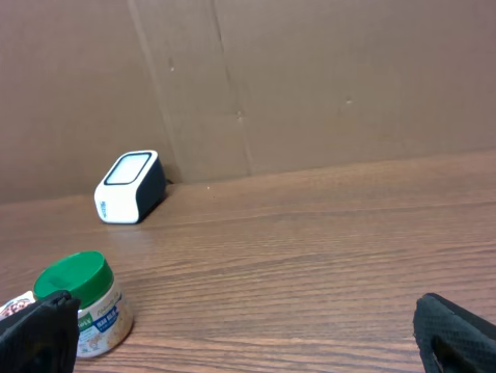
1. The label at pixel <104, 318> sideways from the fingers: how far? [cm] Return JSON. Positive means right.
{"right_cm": -14.4}
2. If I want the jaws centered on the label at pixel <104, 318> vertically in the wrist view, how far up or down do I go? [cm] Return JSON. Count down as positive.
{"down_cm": 17.5}
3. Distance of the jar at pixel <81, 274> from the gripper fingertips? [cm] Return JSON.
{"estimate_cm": 27.6}
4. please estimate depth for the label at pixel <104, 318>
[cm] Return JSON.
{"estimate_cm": 31.8}
